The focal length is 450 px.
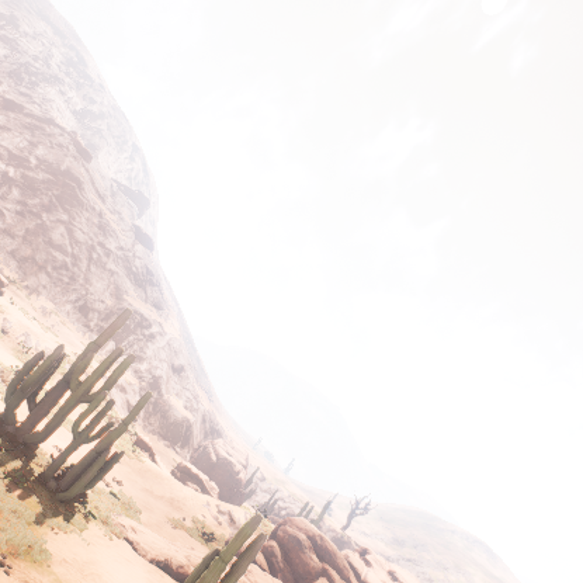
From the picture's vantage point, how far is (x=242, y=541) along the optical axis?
9394mm

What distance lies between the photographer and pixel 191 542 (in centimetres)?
1872

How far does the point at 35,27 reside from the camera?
70.0 m

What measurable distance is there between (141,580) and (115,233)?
49.4 meters

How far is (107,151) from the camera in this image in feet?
246

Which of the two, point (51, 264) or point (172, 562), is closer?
point (172, 562)

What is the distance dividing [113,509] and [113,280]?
38285 mm

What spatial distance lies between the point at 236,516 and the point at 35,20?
273 feet

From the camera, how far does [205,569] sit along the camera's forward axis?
31.6 ft

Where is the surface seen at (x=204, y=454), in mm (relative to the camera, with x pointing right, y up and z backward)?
(-9006, -16551, -44990)

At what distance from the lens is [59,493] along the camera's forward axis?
12440mm

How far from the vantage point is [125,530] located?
13977mm

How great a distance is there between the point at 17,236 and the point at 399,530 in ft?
231

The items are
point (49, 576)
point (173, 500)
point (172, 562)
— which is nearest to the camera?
point (49, 576)

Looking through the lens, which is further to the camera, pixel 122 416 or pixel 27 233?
pixel 27 233

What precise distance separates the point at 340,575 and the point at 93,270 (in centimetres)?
3901

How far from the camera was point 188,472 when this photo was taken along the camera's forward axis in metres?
32.4

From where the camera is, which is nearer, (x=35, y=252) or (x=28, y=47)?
(x=35, y=252)

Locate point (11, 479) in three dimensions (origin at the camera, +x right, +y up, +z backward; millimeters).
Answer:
(-7224, -4843, -11104)

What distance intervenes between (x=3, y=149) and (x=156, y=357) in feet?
91.0

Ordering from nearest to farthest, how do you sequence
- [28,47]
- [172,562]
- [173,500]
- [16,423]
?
[172,562] < [16,423] < [173,500] < [28,47]

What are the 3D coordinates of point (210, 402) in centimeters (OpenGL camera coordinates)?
(-1263, -1688, -6750)

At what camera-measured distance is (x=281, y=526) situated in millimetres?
22125
